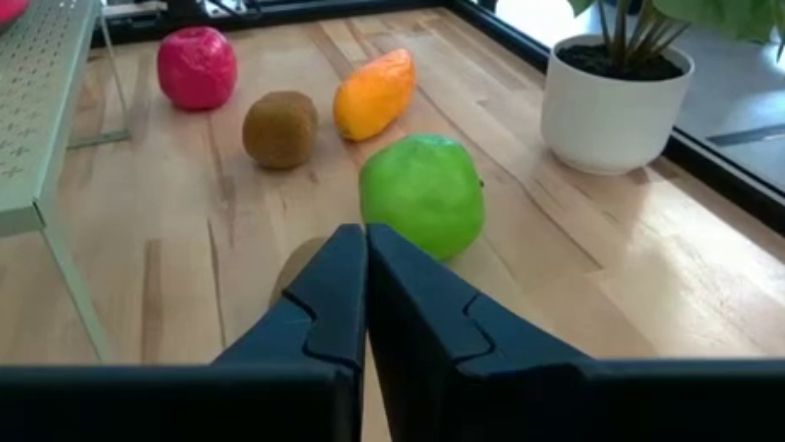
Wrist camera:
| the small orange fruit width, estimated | 53 mm |
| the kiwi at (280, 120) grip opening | 56 mm |
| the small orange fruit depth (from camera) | 462 mm |
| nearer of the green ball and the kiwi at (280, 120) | the green ball |
